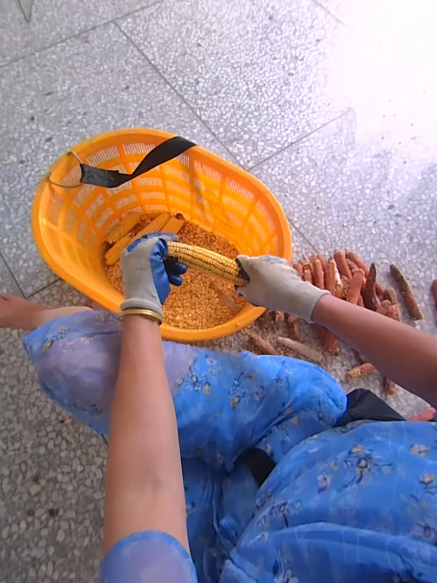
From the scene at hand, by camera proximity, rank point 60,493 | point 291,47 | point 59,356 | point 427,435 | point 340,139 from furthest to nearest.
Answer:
point 291,47 → point 340,139 → point 60,493 → point 59,356 → point 427,435

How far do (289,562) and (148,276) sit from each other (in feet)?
1.021

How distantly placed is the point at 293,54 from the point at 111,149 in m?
1.161

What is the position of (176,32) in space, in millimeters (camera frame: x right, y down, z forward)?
(-205, -1271, 1359)

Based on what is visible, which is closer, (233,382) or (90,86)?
(233,382)

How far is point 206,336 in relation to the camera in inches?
23.57

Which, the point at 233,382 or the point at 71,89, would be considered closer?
the point at 233,382

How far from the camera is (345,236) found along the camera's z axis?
1.051 meters

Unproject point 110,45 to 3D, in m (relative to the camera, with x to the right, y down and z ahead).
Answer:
(-0.512, -1.170, 1.318)

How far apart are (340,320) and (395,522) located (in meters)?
0.227

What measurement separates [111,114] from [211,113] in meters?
0.429

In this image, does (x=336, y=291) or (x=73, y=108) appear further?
(x=73, y=108)

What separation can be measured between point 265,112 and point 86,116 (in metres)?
0.772

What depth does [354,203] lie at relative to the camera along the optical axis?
1101 mm

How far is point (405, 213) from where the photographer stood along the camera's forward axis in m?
1.097

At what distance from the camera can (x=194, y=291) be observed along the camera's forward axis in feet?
2.726

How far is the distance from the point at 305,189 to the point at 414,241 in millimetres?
460

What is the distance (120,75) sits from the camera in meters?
1.263

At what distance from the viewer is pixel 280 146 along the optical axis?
1.168 meters

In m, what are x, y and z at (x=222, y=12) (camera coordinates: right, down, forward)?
(0.020, -1.431, 1.422)

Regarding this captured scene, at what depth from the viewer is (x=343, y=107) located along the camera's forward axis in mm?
1295

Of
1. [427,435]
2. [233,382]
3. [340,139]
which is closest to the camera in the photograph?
[427,435]

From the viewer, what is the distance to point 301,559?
190mm
